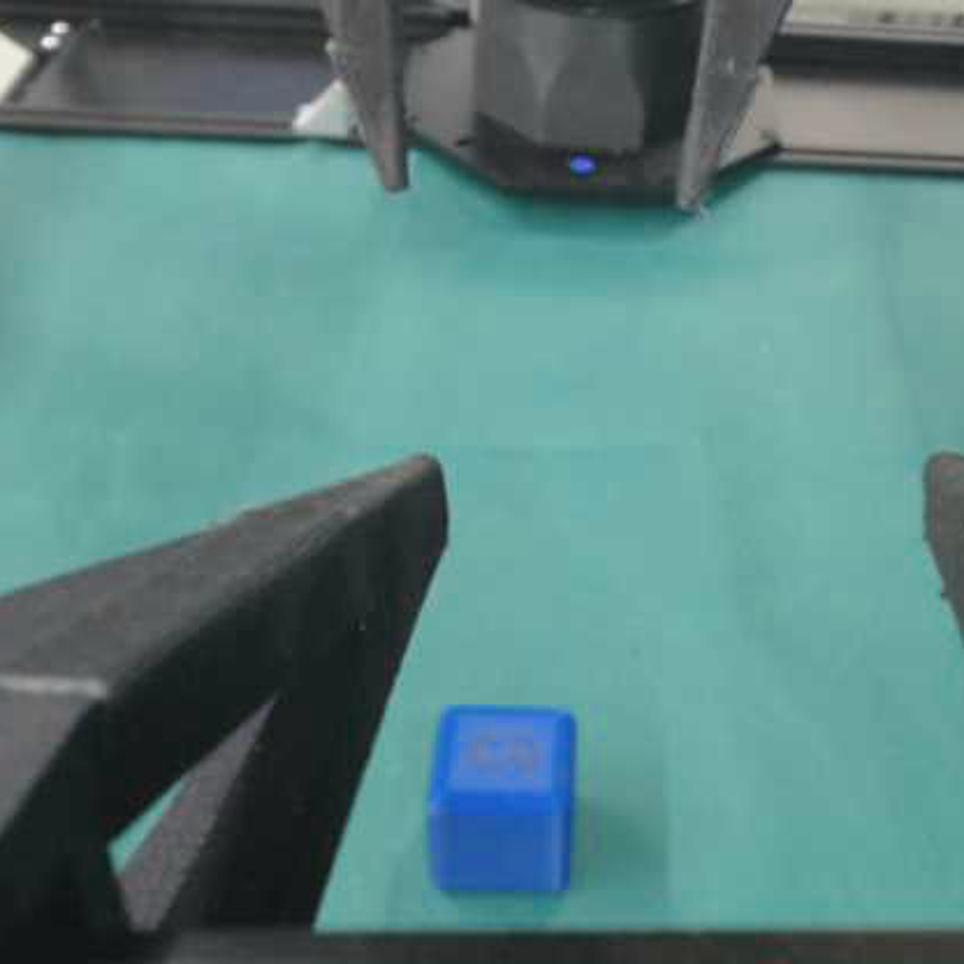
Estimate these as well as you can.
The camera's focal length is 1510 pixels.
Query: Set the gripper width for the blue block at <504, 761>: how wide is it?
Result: 3.8 cm
